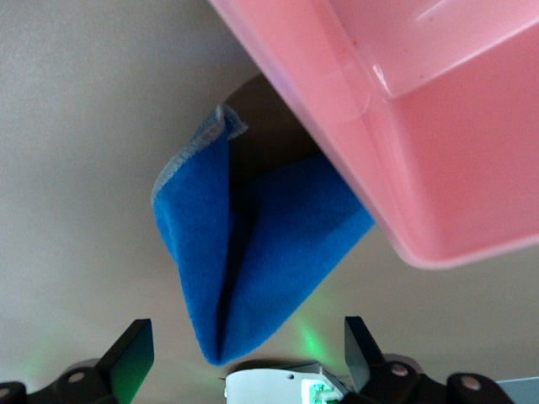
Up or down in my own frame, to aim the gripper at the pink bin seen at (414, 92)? It's up.
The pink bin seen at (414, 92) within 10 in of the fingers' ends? Yes
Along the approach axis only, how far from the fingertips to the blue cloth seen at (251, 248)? 2.2 cm along the approach axis.
